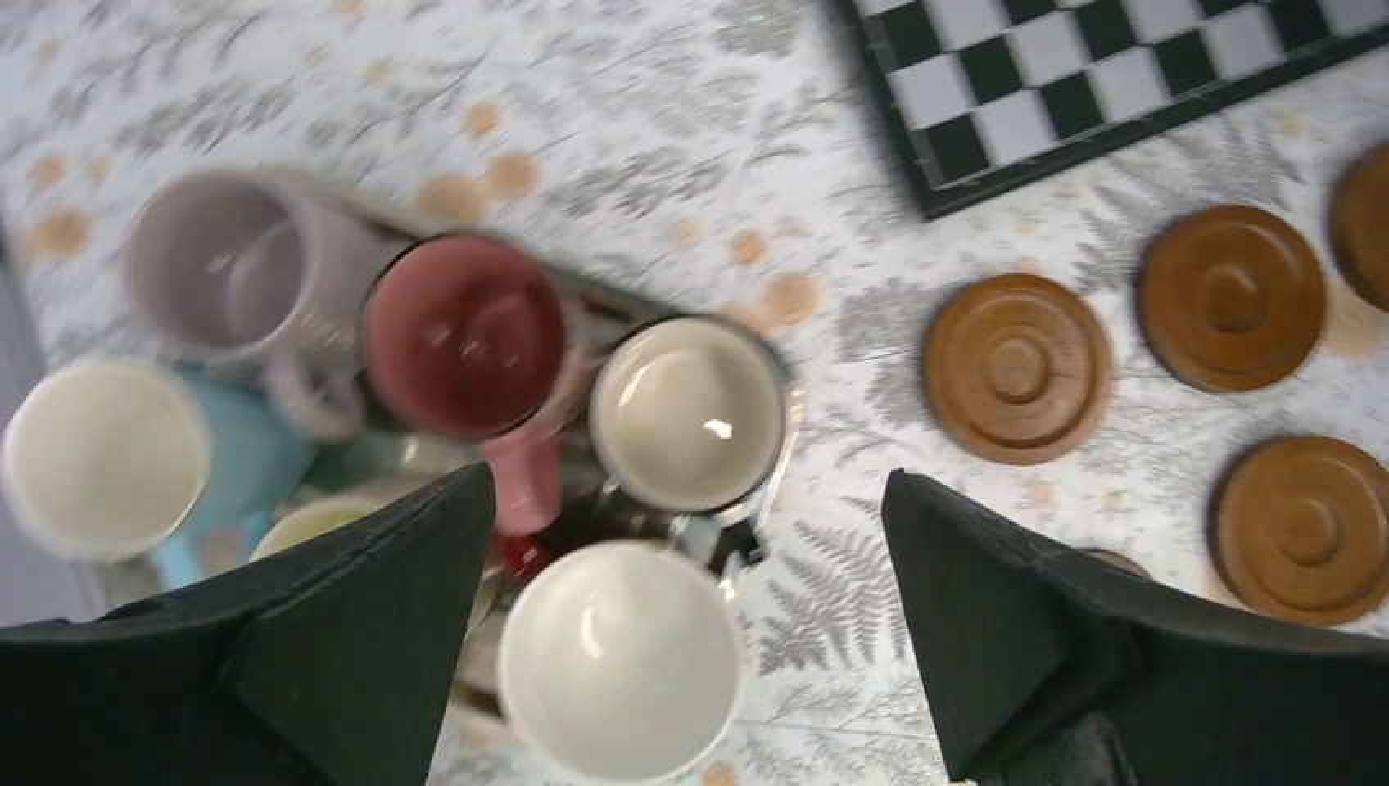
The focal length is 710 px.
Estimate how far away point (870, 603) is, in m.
0.402
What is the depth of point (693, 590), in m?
0.321
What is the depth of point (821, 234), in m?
0.411
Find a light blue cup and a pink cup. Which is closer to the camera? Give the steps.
Light blue cup: pixel (156, 457), depth ≈ 30.1 cm
Pink cup: pixel (475, 334), depth ≈ 34.1 cm
Compare the depths: 30.1 < 34.1
Closer to the camera: light blue cup
